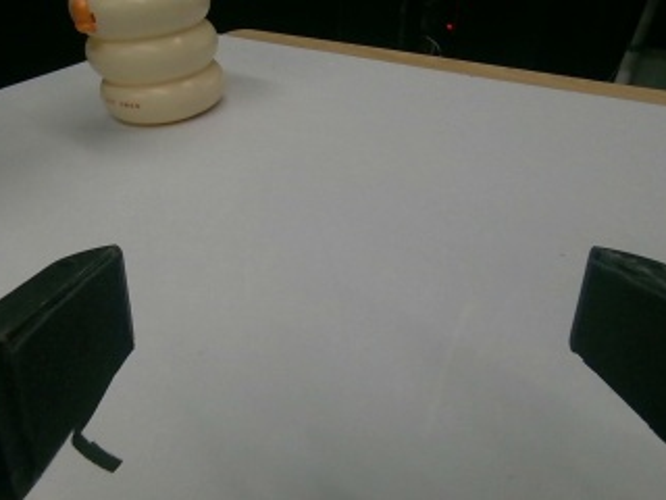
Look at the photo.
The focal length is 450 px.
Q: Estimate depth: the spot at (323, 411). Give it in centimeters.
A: 15.9 cm
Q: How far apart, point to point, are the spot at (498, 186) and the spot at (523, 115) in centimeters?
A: 10.6 cm
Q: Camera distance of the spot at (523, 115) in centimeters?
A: 33.8 cm
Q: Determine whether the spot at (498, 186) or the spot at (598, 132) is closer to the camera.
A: The spot at (498, 186)
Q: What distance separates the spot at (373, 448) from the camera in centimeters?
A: 14.8 cm
